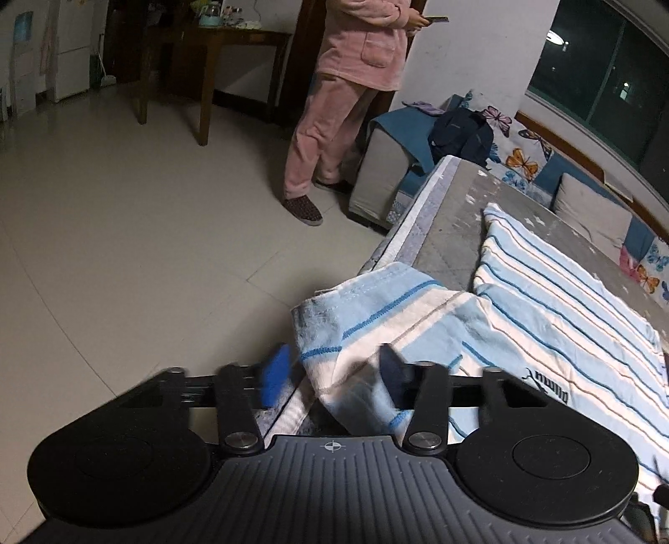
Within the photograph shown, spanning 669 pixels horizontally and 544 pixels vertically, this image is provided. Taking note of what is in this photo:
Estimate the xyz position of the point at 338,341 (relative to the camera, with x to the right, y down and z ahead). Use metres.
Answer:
(0.003, 0.035, 0.165)

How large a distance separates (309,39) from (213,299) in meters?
2.068

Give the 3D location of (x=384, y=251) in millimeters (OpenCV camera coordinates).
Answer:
(45, -22, 271)

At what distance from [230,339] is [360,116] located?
1.085 metres

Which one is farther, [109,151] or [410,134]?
[109,151]

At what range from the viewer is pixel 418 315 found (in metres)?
0.205

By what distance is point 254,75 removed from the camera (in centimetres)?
210.4

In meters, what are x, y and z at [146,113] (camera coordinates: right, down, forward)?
(-1.565, -1.366, 2.023)

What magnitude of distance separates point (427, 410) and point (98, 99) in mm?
3802

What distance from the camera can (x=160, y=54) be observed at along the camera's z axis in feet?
8.459

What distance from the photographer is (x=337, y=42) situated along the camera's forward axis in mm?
935

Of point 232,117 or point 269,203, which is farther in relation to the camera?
point 232,117

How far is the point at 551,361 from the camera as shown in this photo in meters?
0.210

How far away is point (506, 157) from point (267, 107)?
1798 mm

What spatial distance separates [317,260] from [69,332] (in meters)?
0.978

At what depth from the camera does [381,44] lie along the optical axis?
926 millimetres

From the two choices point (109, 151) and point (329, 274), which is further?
point (109, 151)

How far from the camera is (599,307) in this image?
0.301m

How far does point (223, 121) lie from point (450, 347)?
8.142 feet

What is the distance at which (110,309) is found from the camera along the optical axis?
0.838m

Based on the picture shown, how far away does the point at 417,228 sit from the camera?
0.308 m

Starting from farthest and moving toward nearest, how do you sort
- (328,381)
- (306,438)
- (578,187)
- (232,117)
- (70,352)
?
(232,117) → (578,187) → (70,352) → (328,381) → (306,438)

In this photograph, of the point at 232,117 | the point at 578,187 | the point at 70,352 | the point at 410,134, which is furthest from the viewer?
the point at 232,117
